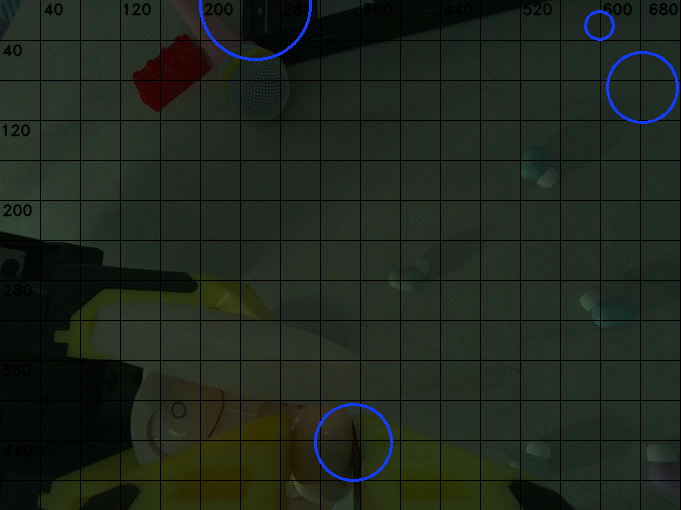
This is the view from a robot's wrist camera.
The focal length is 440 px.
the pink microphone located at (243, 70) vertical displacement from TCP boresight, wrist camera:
up by 6.3 cm
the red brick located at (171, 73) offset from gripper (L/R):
left by 12.6 cm
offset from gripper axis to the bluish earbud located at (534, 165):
right by 13.1 cm and up by 1.2 cm
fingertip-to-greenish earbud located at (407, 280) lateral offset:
right by 5.7 cm
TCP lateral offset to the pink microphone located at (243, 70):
left by 5.4 cm
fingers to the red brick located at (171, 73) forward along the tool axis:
34.3 cm
